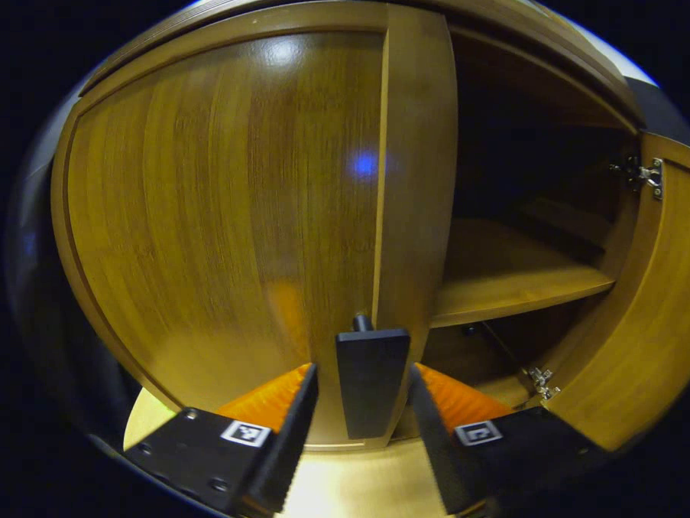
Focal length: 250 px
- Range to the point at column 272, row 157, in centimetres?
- Approximately 10.6 centimetres.
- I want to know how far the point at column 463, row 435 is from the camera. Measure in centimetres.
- I'd estimate 4.9 centimetres.
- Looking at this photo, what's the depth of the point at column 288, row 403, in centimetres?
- It's about 9.1 centimetres away.
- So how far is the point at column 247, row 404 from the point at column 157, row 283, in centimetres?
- About 11.8 centimetres, straight-line.
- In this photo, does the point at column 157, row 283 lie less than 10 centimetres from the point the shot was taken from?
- no
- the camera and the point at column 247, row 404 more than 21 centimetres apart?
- no
